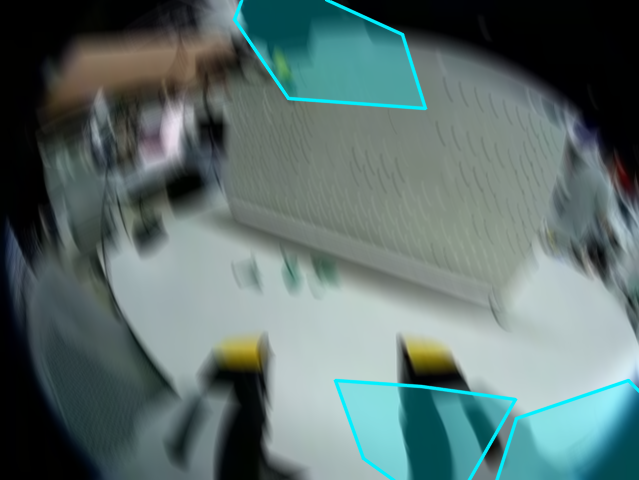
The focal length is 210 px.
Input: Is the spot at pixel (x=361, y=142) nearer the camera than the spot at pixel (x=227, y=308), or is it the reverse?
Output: spot at pixel (x=227, y=308)
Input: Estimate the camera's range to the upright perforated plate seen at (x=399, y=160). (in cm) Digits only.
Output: 31.0
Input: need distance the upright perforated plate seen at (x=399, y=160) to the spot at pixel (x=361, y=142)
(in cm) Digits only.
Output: 7.0
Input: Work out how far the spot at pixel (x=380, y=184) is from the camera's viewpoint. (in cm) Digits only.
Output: 34.2
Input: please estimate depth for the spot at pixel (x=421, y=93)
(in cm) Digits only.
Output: 24.2
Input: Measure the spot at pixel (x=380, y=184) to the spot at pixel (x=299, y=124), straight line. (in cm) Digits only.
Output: 19.2
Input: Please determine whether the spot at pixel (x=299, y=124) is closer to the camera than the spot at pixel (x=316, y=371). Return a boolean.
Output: False
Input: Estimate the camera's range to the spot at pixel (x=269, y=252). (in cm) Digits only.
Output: 39.1
